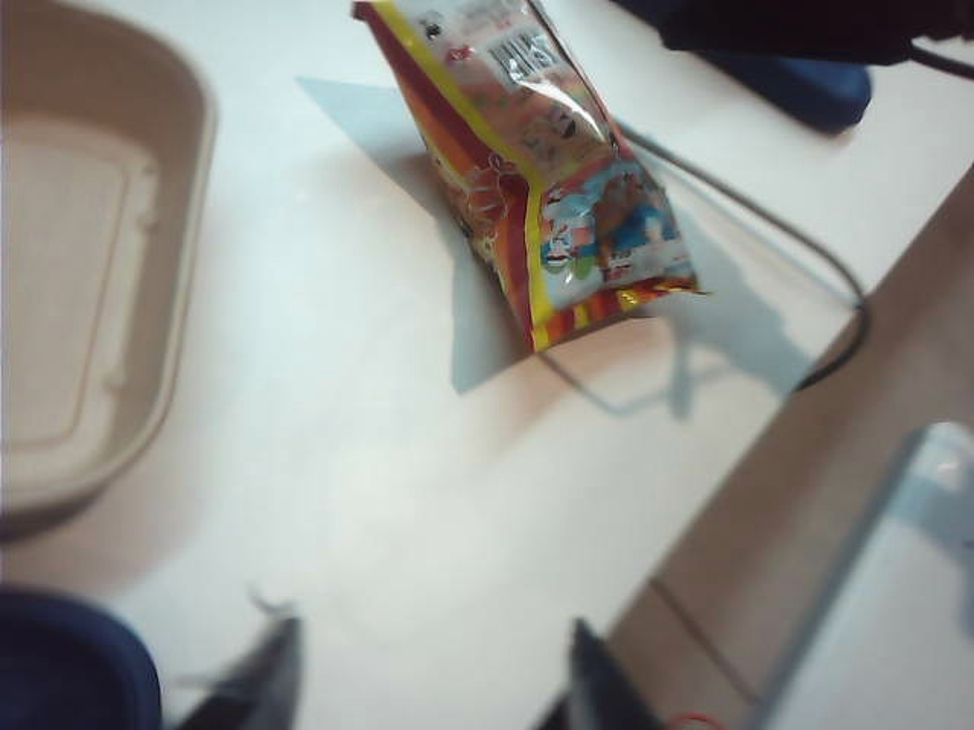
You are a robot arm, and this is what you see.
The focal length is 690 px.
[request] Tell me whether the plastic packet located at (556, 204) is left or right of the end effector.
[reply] Right
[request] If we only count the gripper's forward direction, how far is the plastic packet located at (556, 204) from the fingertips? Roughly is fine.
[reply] Approx. 0.24 meters
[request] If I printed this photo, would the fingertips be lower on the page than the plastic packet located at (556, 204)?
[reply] Yes
